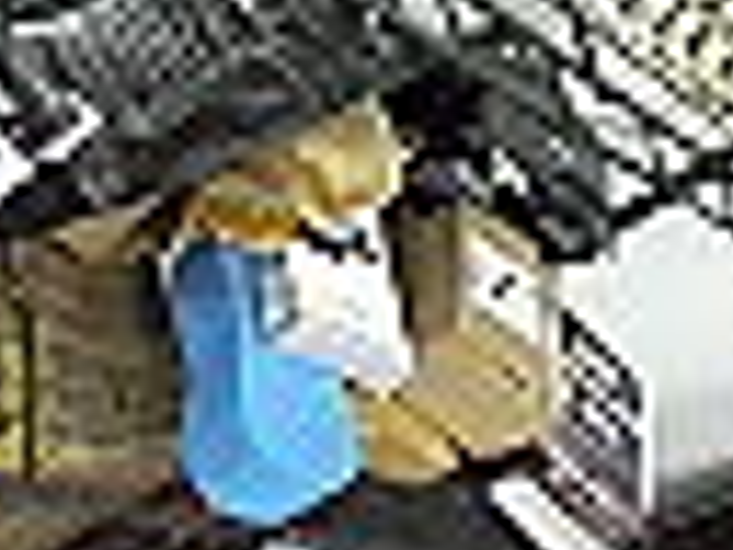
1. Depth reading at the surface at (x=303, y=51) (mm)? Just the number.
515
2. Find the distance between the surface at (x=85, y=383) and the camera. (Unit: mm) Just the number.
763
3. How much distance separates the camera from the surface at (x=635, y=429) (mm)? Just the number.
1018
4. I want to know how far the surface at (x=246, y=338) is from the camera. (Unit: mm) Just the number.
714
